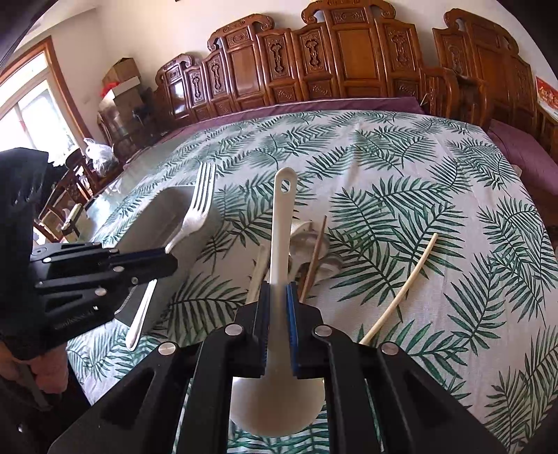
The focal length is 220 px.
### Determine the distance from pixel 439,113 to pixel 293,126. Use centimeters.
approx 56.8 centimeters

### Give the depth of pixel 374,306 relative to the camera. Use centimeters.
Its depth is about 16.9 centimeters.

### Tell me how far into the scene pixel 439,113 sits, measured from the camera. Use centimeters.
Roughly 51.1 centimeters.

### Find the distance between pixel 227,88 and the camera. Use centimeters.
Close to 120.6 centimeters.

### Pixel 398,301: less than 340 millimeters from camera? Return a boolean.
true

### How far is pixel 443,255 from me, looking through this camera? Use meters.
The depth is 0.175 meters.

